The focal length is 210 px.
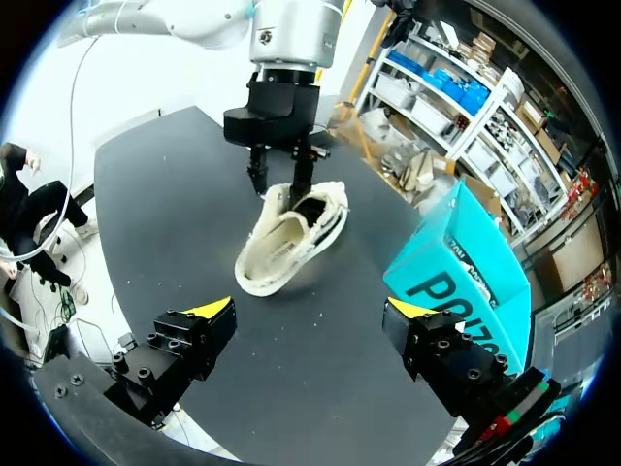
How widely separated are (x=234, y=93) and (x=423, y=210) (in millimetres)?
1579

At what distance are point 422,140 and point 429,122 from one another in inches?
18.82

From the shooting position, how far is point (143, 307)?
0.717ft

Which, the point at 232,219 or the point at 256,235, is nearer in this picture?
the point at 256,235

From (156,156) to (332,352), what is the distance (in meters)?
0.562

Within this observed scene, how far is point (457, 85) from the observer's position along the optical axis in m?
1.172

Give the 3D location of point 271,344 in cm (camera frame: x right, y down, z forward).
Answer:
(-5.8, 16.3, 26.0)

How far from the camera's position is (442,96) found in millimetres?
1344

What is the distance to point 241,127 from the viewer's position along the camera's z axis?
6.63 inches

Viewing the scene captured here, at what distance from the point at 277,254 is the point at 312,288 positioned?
3.16 inches

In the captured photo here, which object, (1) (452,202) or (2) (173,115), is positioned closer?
(1) (452,202)

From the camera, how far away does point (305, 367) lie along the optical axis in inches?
9.94

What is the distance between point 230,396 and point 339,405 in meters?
0.162

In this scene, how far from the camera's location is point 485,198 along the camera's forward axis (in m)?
1.273

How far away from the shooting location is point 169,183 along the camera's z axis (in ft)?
1.136

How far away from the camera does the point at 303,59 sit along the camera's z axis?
149 mm

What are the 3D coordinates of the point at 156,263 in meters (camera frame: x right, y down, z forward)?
(-0.253, 0.054, 0.262)

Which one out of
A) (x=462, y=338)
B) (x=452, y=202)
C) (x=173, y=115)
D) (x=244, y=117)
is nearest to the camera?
(x=462, y=338)

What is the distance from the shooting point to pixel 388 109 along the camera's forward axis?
7.026 feet

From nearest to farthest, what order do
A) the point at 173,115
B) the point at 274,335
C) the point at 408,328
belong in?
the point at 408,328
the point at 274,335
the point at 173,115

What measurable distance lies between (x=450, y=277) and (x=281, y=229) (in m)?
0.277

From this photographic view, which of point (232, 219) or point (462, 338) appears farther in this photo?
point (232, 219)

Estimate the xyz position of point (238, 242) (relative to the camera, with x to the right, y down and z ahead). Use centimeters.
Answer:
(-12.4, 1.9, 33.1)
